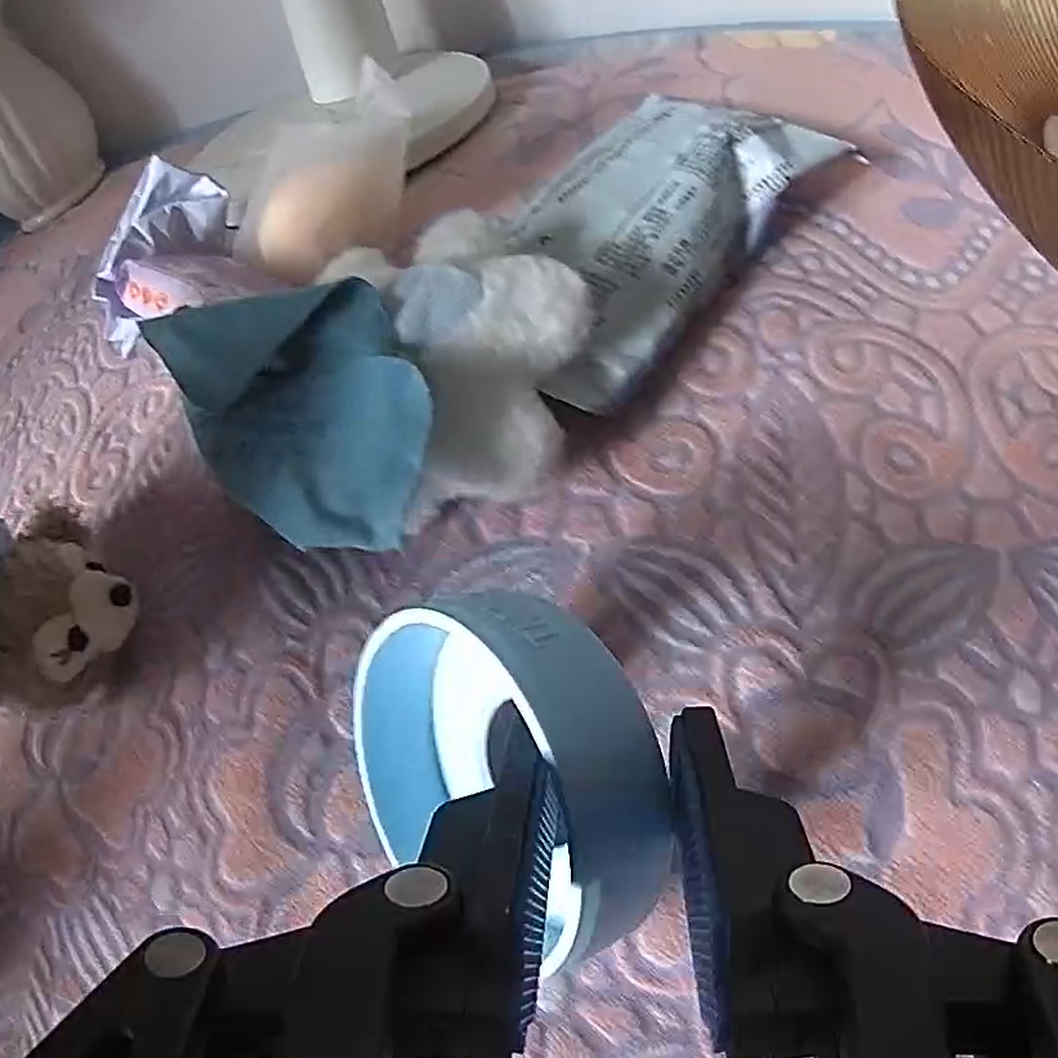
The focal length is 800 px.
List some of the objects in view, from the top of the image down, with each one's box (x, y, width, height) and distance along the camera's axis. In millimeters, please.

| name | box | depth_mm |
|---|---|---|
| silver plastic packet | [510, 95, 343, 319] | 212 |
| silver plastic packet | [90, 156, 141, 200] | 250 |
| white plush toy | [318, 210, 275, 316] | 181 |

